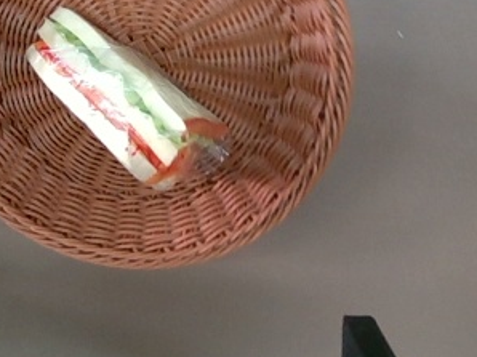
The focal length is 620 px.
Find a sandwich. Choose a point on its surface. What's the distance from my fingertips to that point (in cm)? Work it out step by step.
Where the fingertips would meet: pixel (155, 299), depth ≈ 16.3 cm
Sandwich: pixel (162, 135), depth ≈ 36.0 cm
Forward = object depth − fingertip depth = 36.0 − 16.3 = 19.7 cm
Right of the fingertips ≈ -1.1 cm
Down from the fingertips ≈ -3.2 cm
Straight-line distance = √(forward² + right² + down²) = √(19.7² + (-1.1)² + (-3.2)²) = 20.0 cm
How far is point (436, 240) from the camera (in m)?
0.51
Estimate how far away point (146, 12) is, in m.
0.44
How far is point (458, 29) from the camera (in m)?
0.46
